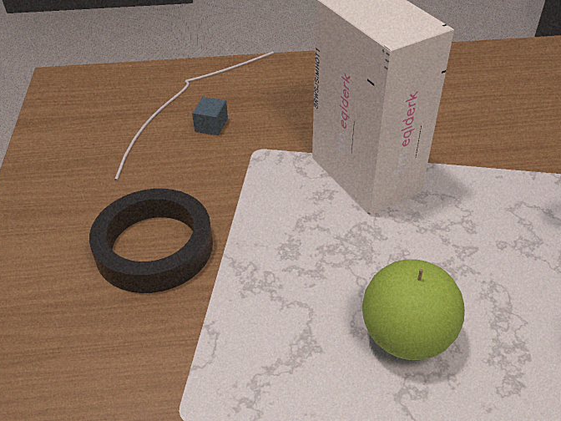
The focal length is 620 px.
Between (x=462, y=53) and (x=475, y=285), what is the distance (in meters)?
0.39

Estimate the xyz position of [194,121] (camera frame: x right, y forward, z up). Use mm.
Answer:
(-93, 672, 96)

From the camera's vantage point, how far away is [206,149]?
66.1cm

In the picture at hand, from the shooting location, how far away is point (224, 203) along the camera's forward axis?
0.60 m

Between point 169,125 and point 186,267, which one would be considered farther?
point 169,125

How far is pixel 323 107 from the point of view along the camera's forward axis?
586mm

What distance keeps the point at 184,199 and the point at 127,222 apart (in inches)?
2.27

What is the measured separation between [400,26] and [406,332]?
238mm

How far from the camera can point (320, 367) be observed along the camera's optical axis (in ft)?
1.54

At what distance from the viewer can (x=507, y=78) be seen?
0.75 metres

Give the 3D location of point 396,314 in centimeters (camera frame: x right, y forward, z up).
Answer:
(8.2, 43.2, -7.3)

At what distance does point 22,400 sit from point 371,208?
33.3 cm

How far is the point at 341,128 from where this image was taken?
57.1 cm

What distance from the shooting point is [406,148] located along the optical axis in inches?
21.60

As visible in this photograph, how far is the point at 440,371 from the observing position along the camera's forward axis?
18.34 inches

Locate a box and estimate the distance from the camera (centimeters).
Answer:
(377, 96), 49.9 centimeters

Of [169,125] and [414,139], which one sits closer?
[414,139]
